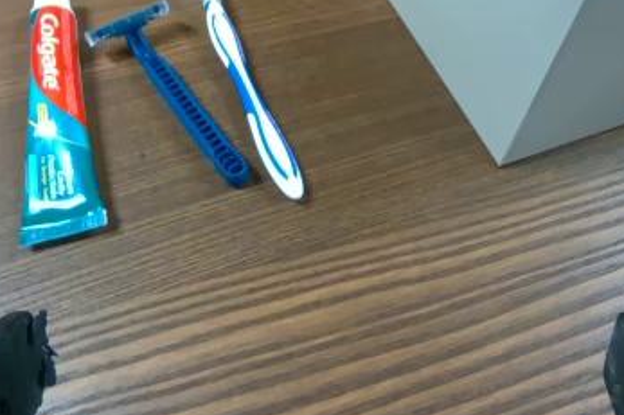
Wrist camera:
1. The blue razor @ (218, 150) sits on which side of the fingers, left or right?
Easy: left.
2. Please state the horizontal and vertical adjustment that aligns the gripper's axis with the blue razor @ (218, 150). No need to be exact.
Move 5 cm to the left and 5 cm down.
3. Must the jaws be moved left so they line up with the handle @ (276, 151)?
Yes.
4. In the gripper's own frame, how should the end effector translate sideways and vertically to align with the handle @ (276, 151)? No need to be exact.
To line the gripper up with the handle @ (276, 151) in its own frame, it should move 2 cm to the left and 5 cm down.
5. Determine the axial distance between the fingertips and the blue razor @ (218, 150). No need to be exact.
16 cm from the fingertips.
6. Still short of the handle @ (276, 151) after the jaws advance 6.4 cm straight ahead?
Yes.
